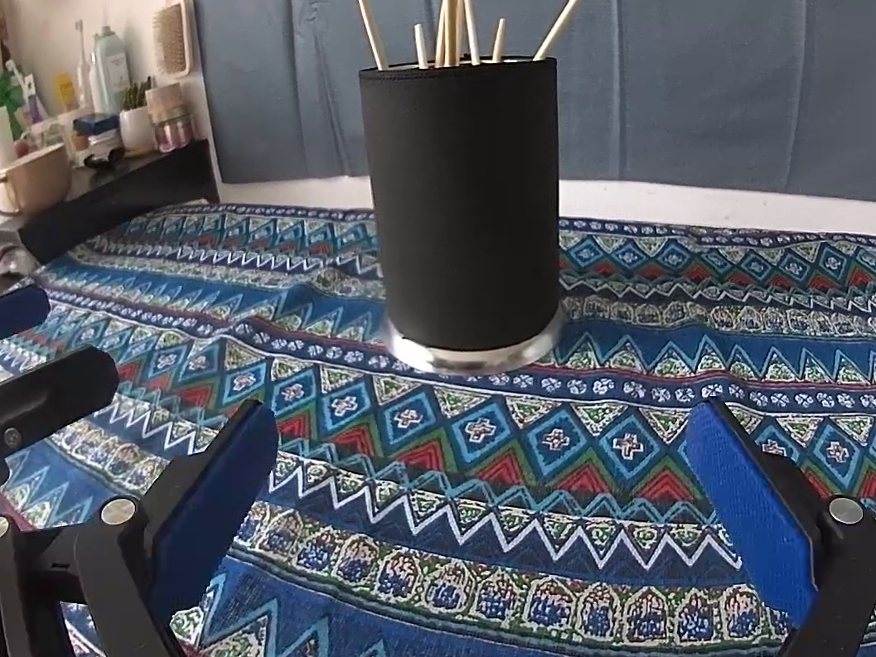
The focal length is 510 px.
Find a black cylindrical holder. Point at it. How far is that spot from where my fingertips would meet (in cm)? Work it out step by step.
Where the fingertips would meet: at (479, 401), depth ≈ 12.9 cm
Black cylindrical holder: at (460, 144), depth ≈ 23.5 cm
Ahead = object depth - fingertip depth = 23.5 - 12.9 = 10.6 cm
Right of the fingertips ≈ -0.8 cm
Down from the fingertips ≈ -9.1 cm
Straight-line distance = sqrt(ahead^2 + right^2 + down^2) = sqrt(10.6^2 + (-0.8)^2 + (-9.1)^2) = 14.0 cm
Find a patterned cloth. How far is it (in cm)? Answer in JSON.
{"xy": [492, 578], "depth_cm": 16.4}
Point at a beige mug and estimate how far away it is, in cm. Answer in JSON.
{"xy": [45, 171], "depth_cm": 43.5}
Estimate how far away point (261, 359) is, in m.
0.300
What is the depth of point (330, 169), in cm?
65.3
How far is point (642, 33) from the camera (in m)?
0.473
